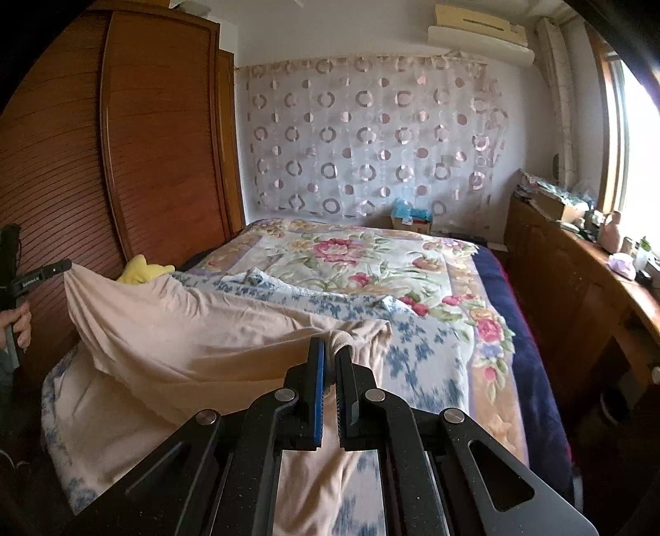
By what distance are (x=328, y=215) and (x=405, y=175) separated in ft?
2.462

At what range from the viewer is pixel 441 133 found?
1.566 metres

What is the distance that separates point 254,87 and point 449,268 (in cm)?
216.3

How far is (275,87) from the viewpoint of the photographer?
168.9 centimetres

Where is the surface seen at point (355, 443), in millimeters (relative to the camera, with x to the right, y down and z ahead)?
(8, 47, 63)

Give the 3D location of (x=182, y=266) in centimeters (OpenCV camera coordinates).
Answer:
(-72.7, -7.7, 113.1)

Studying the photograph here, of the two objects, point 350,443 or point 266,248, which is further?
point 266,248

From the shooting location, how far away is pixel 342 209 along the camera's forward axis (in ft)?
6.939

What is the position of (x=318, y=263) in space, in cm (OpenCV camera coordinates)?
(-4.4, -7.8, 109.6)

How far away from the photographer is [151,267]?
0.701 metres

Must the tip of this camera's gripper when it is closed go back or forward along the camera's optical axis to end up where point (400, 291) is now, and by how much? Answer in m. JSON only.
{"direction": "forward", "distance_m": 0.762}

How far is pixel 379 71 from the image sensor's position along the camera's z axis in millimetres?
1443

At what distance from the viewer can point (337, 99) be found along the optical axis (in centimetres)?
165.3

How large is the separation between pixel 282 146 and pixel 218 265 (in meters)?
1.460

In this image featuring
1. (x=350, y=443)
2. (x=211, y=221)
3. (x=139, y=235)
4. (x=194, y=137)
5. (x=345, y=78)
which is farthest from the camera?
(x=345, y=78)

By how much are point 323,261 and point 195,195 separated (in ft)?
2.495

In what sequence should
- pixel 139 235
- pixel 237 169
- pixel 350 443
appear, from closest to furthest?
pixel 350 443
pixel 139 235
pixel 237 169

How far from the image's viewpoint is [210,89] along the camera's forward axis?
988 millimetres

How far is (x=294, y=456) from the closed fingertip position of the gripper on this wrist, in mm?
97

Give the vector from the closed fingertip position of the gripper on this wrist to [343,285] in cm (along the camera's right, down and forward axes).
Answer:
(5.5, -2.1, 80.6)

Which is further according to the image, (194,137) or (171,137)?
(194,137)

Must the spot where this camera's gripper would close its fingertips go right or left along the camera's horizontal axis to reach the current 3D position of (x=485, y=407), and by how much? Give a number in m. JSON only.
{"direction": "right", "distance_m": 0.376}

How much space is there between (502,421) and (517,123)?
2088mm

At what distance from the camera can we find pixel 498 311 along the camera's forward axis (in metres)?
0.764

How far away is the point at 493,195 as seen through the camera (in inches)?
64.72

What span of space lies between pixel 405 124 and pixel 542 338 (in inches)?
68.62
